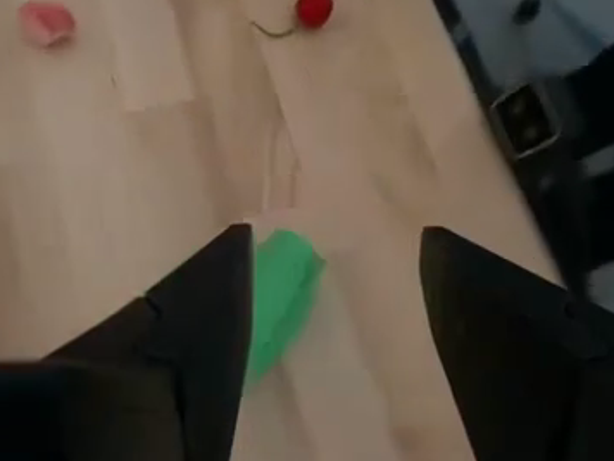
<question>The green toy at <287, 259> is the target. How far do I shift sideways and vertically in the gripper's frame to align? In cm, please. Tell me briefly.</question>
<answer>The gripper should go 1.1 centimetres left and 8.9 centimetres down.</answer>
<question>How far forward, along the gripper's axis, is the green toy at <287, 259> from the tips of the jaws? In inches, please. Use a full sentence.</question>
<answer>Projected onto the approach axis, the distance from the fingertips to the green toy at <287, 259> comes to 6.1 inches.</answer>
